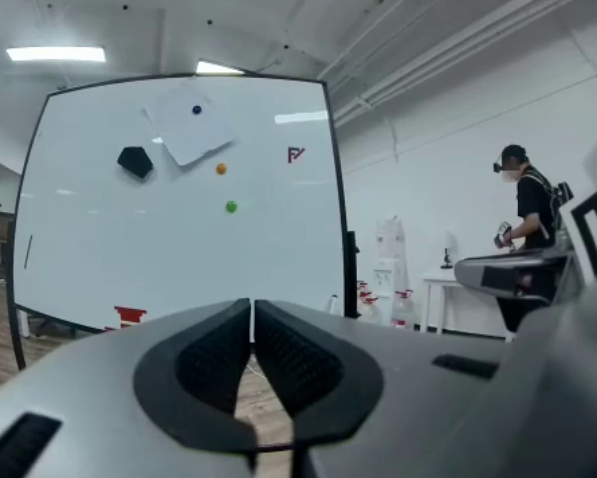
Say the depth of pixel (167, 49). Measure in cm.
168.6
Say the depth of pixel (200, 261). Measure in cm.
53.1
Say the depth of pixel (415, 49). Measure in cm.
194.5
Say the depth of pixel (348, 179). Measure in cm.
339.4
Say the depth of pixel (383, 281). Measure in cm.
261.1
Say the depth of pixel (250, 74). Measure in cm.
58.0
